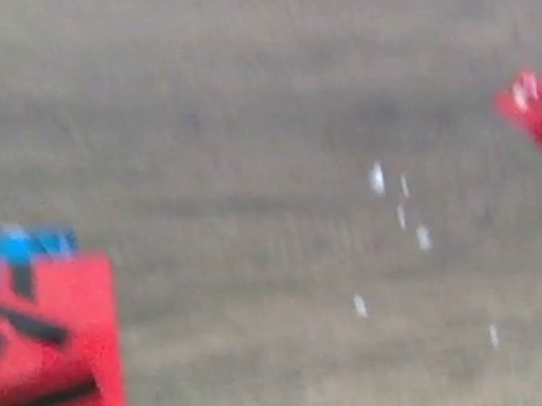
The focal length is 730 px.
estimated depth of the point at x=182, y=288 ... 38 cm
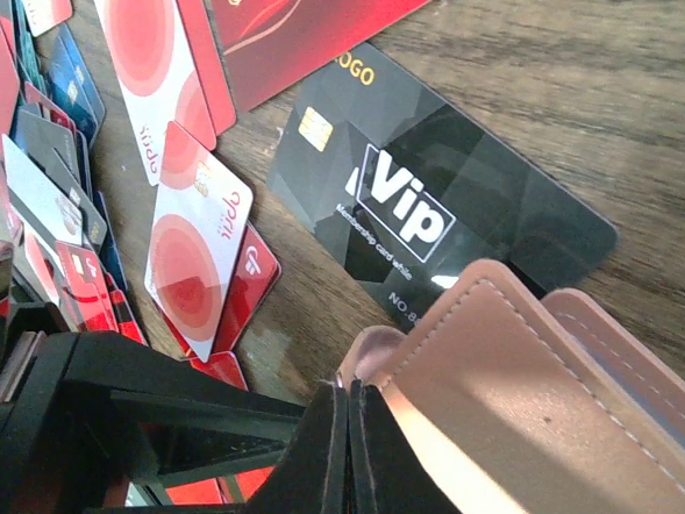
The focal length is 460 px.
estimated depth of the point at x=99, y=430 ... 13 cm
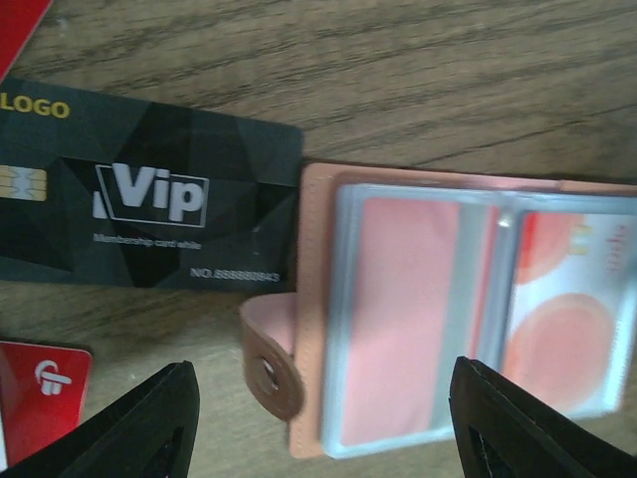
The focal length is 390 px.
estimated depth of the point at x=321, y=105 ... 12 cm
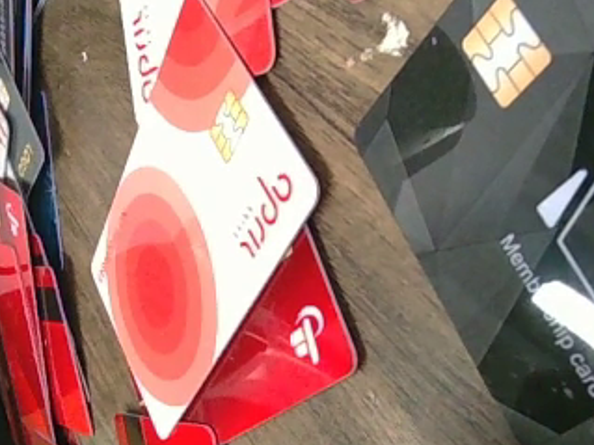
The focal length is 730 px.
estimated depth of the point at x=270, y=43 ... 13 cm
